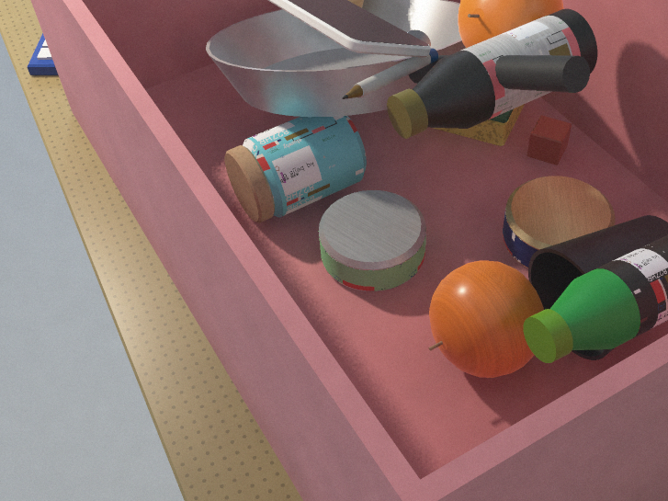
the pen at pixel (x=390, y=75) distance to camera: 23.2 inches
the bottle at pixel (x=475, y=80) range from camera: 22.0 inches
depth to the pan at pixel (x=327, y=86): 26.0 inches
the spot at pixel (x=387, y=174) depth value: 30.0 inches
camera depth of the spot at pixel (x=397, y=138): 31.2 inches
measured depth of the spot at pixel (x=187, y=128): 32.2 inches
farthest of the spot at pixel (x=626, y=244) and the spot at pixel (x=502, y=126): the spot at pixel (x=502, y=126)
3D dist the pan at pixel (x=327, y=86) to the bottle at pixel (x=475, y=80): 5.5 inches
